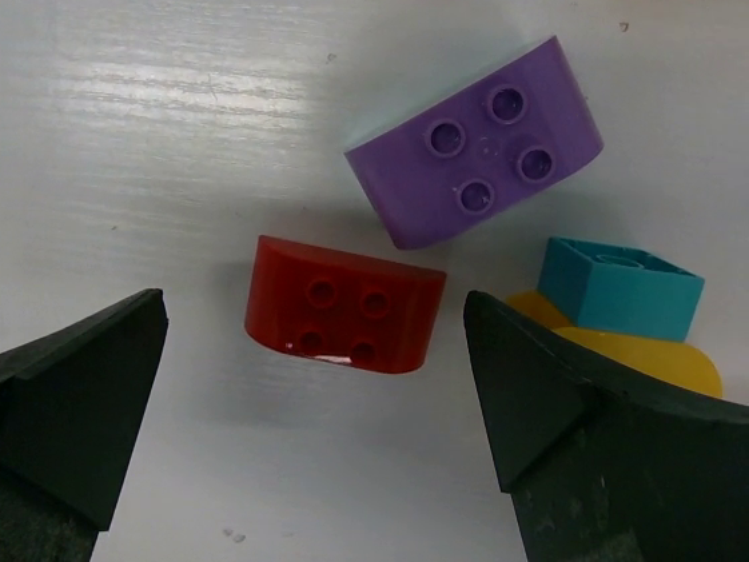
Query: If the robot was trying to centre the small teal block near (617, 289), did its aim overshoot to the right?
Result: No
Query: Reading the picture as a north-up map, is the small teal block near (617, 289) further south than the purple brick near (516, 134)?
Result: Yes
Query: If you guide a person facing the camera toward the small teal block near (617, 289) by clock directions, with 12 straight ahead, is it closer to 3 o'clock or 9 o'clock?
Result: 9 o'clock
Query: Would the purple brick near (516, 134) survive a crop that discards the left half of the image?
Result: Yes
